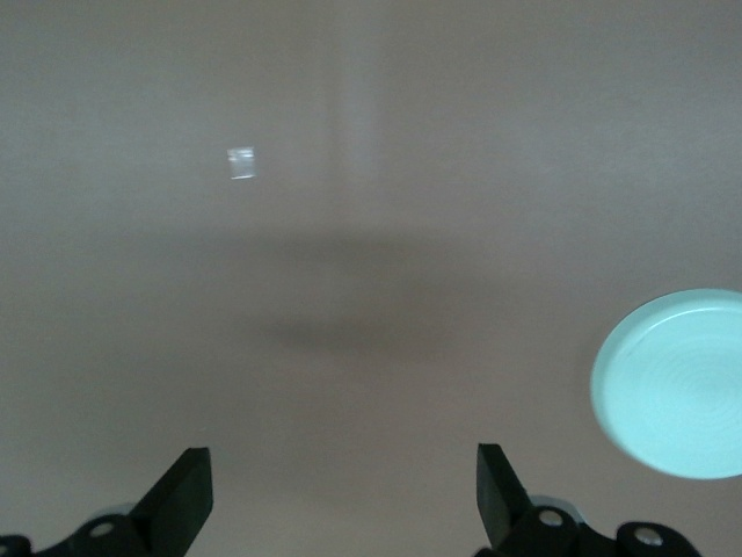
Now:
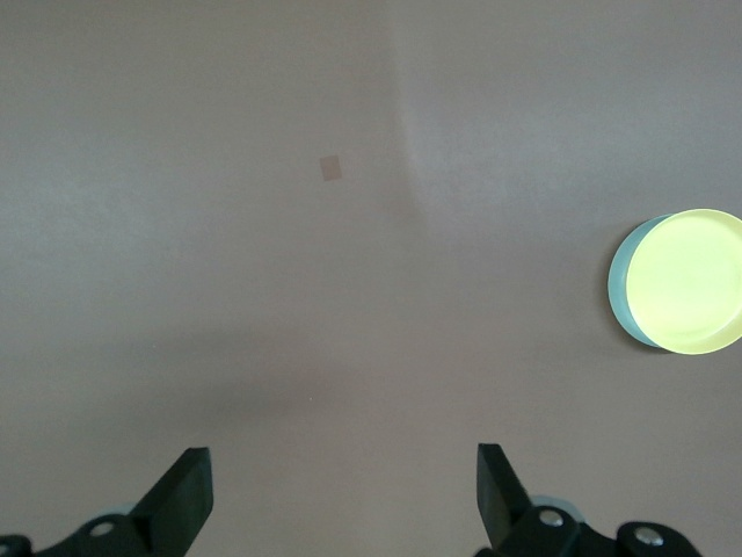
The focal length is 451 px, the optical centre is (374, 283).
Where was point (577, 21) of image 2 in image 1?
out of view
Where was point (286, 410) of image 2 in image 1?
[176, 435]
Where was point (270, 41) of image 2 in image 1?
out of view
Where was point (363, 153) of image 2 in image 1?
[280, 150]
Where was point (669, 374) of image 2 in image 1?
[660, 507]
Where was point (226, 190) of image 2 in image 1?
[122, 177]
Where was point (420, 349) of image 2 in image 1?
[328, 403]
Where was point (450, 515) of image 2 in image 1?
out of view
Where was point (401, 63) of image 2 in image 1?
[340, 29]
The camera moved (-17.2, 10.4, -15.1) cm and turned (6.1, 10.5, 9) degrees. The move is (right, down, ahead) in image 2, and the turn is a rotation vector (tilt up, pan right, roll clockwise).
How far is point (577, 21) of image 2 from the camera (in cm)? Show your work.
Match in image 1: out of view, so can't triangulate
Estimated depth ~ 56.1 cm
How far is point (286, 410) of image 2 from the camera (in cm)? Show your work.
Match in image 1: (176, 435)
Lens distortion: small
Corrected for the turn = (176, 435) rotated by (-6.1, -10.5, -9) degrees = (90, 552)
Disparity in x = 90 - 286 = -196 px
Pixels from centre = 90 - 374 = -284 px
Depth = (focal length * move right - pixels from centre * move ahead) / disparity = (451 * (-17.2) - (-284) * (-15.1)) / (-196) = (-7757.2 - 4288.4) / (-196) = -12045.6 / (-196) = 61.5 cm
